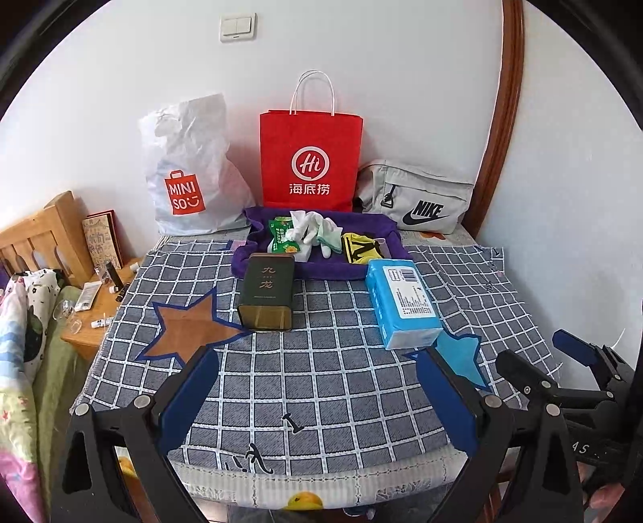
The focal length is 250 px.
**Camera-to-point [417, 475] range (centimeters)? Format: JSON**
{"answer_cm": 22.4}

**Depth reading at point [289, 479] (centimeters)? Format: JSON**
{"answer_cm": 22.1}

**In this image, which is closer: point [434, 320] or point [453, 113]? Format: JSON**
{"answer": "point [434, 320]"}

**What's the depth to point [449, 342] (centimeters)? Format: JSON**
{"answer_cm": 37.8}

**Find the distance between point [248, 88] and the camera. Report lengths in centimeters. Format: JSON**
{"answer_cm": 46.1}

**Point [434, 320] to point [449, 342], how far (centimeters)? Format: JSON**
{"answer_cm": 7.7}

**does the camera sit more than 100 centimeters from point [137, 151]
Format: JSON**
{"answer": false}

